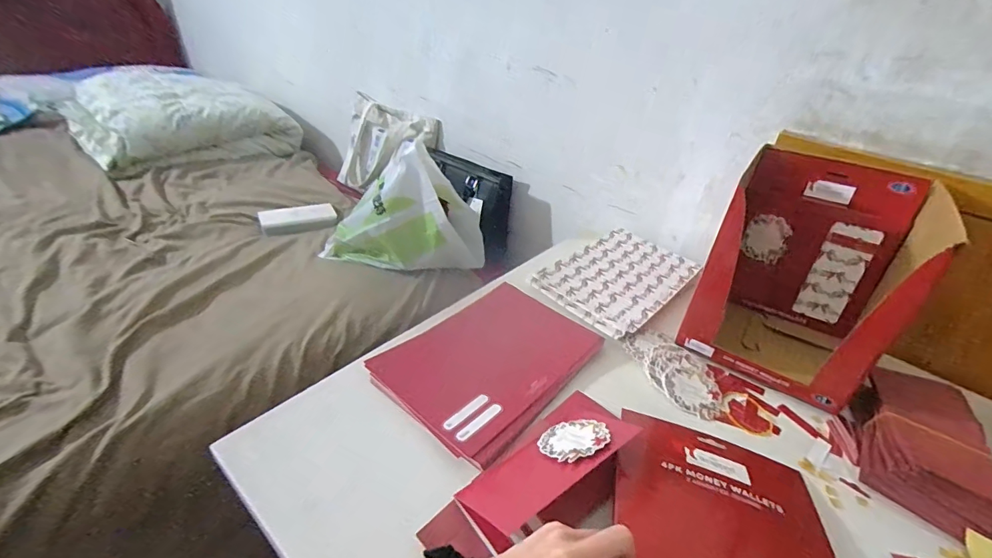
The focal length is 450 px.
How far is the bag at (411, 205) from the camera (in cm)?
89.5
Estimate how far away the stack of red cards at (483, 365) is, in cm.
57.0
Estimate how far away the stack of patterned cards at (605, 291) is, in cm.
73.9
